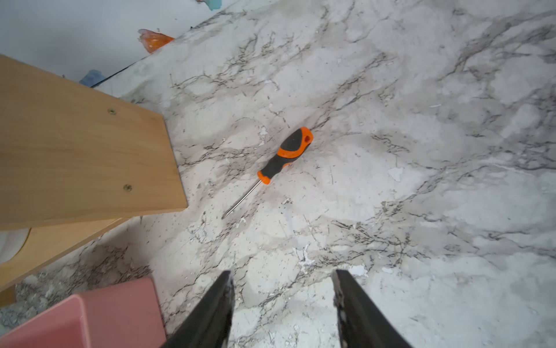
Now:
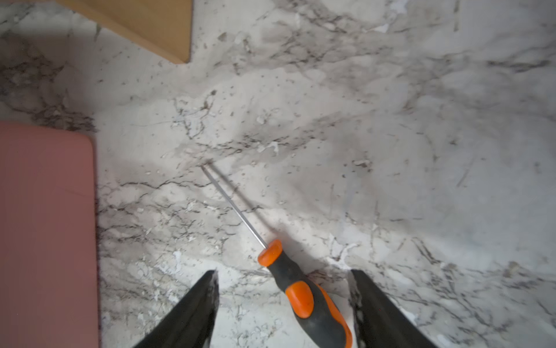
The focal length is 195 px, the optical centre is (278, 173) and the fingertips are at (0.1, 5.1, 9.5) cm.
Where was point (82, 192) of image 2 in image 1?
[153, 313]
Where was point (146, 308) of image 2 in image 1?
out of view
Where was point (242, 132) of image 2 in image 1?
[225, 223]
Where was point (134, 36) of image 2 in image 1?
[157, 211]
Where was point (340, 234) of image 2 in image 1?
[297, 244]
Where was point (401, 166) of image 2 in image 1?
[303, 191]
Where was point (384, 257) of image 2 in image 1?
[325, 241]
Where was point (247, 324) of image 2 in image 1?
[279, 343]
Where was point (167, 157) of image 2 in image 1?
[193, 261]
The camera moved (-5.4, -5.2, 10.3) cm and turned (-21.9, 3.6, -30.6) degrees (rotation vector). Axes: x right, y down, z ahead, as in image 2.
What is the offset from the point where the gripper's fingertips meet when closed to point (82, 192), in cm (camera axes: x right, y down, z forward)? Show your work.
In image 1: (153, 313)
Lens distortion: small, but non-square pixels can throw off triangulation
Estimated depth ~ 15.5 cm
Right of the camera = (x - centre x) * depth / focal length = (82 - 278) * 15.5 / 195 = -15.6 cm
Down from the camera = (y - centre y) * depth / focal length = (192 - 173) * 15.5 / 195 = 1.5 cm
From the fingertips = (right, down, depth) - fingertips = (-15.6, 1.5, 15.5) - (0.1, 5.1, 9.5) = (-15.7, -3.6, 6.0) cm
Between the fingers? no
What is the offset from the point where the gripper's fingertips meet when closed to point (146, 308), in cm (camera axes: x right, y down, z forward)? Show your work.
In image 1: out of view, so can't triangulate
Estimated depth ~ 16.8 cm
Right of the camera ~ -11.5 cm
Down from the camera ~ 10.9 cm
From the fingertips = (right, down, depth) - fingertips = (-11.5, 10.9, 16.8) - (0.1, 5.1, 9.5) = (-11.6, 5.8, 7.3) cm
Between the fingers? no
